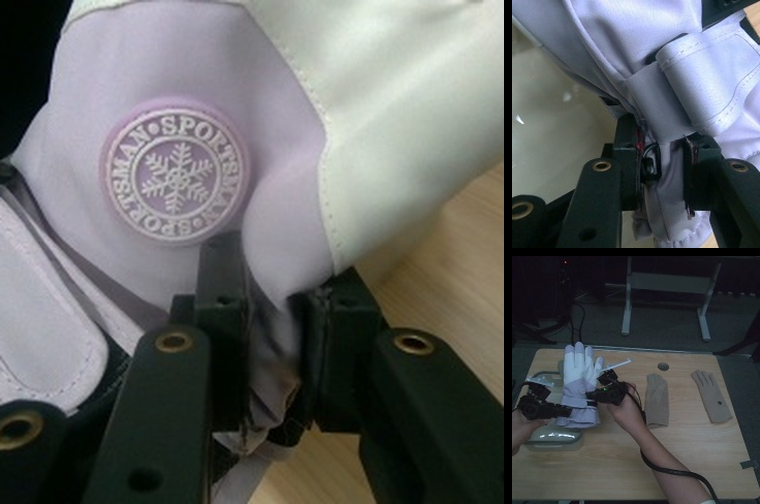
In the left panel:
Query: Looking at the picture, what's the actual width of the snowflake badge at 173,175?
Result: 2.8 cm
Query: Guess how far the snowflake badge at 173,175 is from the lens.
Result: 9.1 cm
